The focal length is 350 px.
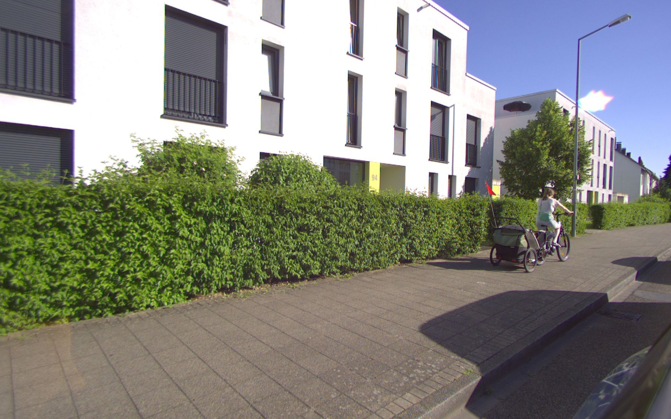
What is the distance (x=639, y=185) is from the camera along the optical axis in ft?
161

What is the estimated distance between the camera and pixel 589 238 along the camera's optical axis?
1399cm

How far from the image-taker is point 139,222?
4.13 m

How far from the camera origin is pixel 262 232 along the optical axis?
17.1 ft

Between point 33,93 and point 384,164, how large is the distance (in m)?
10.7

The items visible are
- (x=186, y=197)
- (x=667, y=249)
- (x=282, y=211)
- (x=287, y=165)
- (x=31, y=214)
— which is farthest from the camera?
(x=667, y=249)

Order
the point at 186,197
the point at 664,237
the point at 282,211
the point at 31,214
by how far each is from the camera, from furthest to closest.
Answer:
the point at 664,237
the point at 282,211
the point at 186,197
the point at 31,214

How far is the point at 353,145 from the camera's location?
37.5 ft

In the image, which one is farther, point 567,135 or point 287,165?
point 567,135

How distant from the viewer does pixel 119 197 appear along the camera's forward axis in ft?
12.7

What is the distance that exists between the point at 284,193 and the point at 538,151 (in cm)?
1485

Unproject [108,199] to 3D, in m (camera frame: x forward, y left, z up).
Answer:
(3.90, 2.53, 0.10)

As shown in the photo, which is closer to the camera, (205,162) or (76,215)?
(76,215)

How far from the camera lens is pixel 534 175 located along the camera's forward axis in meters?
17.1

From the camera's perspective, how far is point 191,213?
451 centimetres

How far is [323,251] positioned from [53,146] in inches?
212

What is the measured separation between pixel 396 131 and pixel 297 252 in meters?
8.57

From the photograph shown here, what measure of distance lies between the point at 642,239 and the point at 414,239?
41.4 feet

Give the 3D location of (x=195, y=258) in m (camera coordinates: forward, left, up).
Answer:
(4.60, 1.83, -0.62)

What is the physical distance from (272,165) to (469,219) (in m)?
5.48

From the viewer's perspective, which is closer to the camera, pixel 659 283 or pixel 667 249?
pixel 659 283

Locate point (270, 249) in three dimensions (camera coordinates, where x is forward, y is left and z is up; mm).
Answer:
(5315, 977, -581)

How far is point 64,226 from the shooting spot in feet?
12.0
